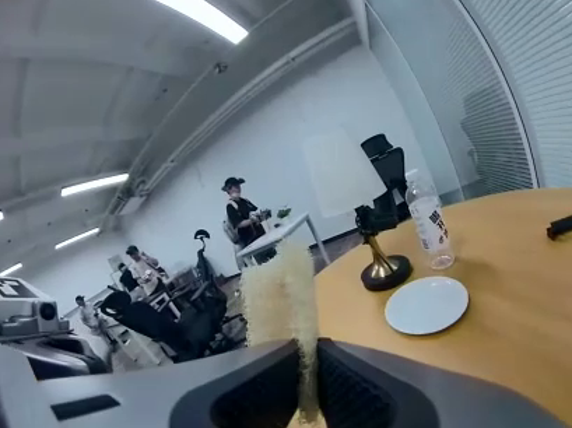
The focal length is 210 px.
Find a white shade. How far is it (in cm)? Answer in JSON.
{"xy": [346, 176], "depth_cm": 41.1}
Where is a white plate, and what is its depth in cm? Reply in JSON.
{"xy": [427, 307], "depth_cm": 35.1}
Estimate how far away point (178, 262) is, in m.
4.725
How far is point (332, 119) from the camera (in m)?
2.936
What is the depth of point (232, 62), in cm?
236.3
